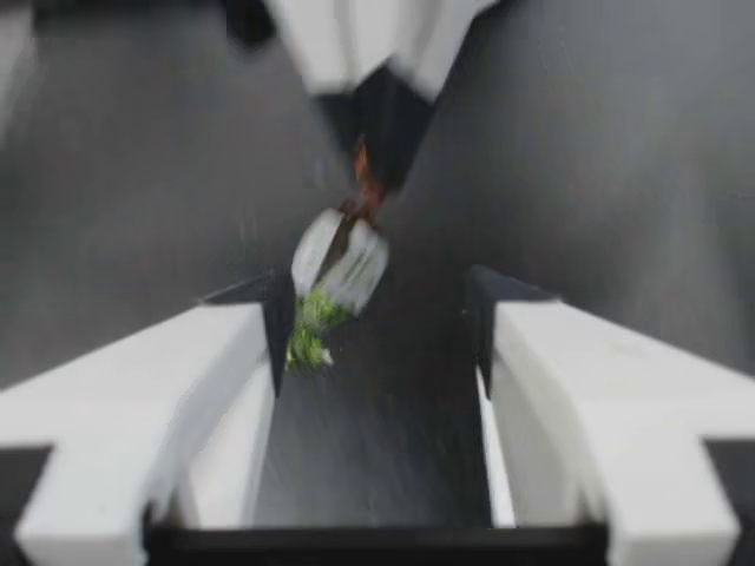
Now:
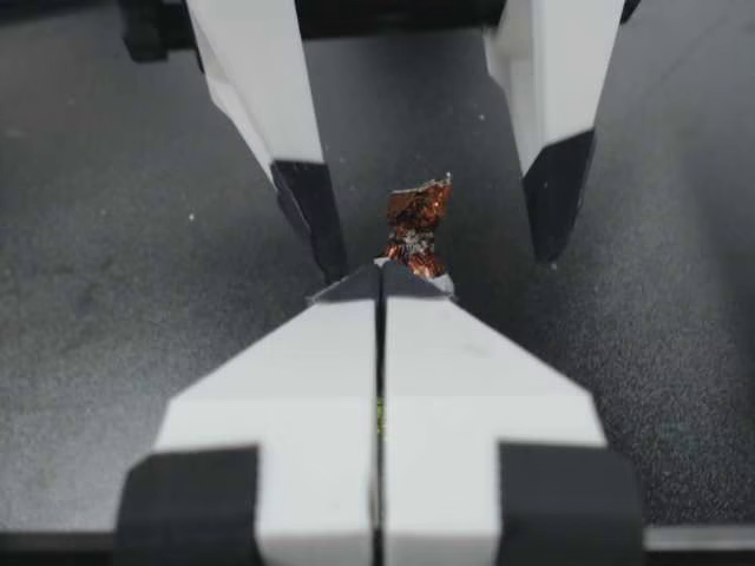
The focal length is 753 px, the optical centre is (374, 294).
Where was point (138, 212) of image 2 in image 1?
[188, 210]
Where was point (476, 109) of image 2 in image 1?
[512, 127]
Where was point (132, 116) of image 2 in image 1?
[184, 121]
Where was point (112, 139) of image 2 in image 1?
[164, 142]
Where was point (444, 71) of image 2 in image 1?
[482, 91]
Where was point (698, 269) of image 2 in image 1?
[722, 283]
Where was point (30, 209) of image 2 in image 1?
[84, 203]
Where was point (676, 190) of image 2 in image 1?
[701, 210]
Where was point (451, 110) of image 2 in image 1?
[488, 127]
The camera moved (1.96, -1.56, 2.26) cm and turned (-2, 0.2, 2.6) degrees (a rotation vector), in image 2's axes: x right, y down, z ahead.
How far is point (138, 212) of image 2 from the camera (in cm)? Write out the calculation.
Match in image 1: (188, 210)
Lens distortion: small
Without the rotation = (188, 210) rotated by (2, -0.2, -2.6) degrees = (180, 192)
Shift in x = 180 - 138 = 42 px
Pixels from centre = 180 - 374 = -194 px
Depth = (focal length × move right - pixels from centre × move ahead) / shift = (753 × 1.96 - (-194) × 2.26) / 42 = (1475.88 - (-438.44)) / 42 = 1914.32 / 42 = 45.6 cm
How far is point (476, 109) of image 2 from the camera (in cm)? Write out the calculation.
Match in image 1: (512, 127)
Lens distortion: small
Without the rotation = (512, 127) rotated by (2, -0.2, -2.6) degrees = (502, 93)
Shift in x = 502 - 476 = 26 px
Pixels from centre = 502 - 374 = 128 px
Depth = (focal length × move right - pixels from centre × move ahead) / shift = (753 × 1.96 - 128 × 2.26) / 26 = (1475.88 - 289.28) / 26 = 1186.6 / 26 = 45.6 cm
